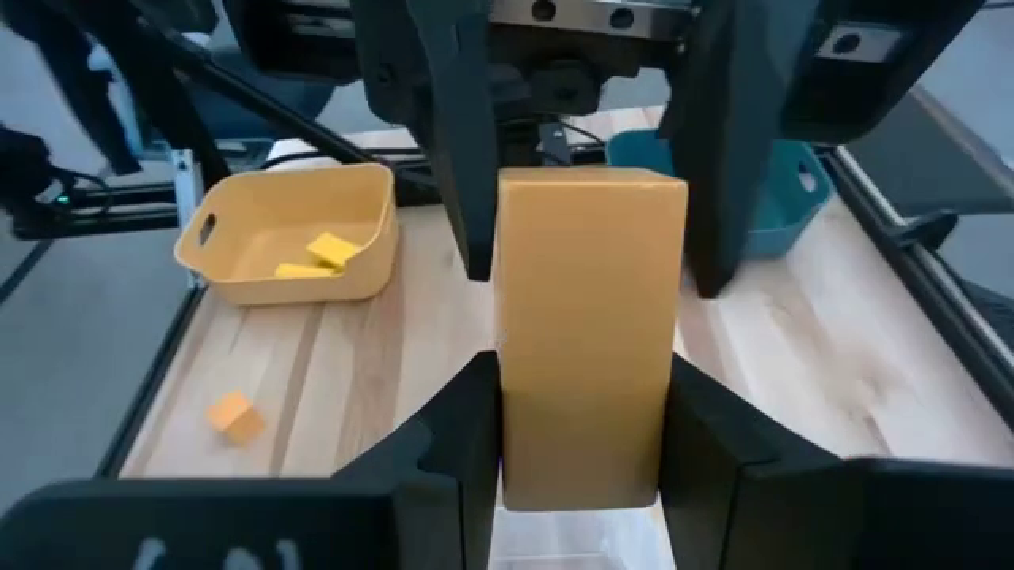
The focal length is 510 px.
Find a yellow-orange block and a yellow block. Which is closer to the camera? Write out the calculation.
Yellow-orange block: at (238, 420), depth ≈ 42.6 cm
Yellow block: at (333, 246), depth ≈ 55.5 cm
Compare the depths: 42.6 < 55.5
Closer: yellow-orange block
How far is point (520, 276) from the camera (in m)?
0.086
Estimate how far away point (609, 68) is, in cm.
14.5
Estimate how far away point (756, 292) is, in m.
0.511
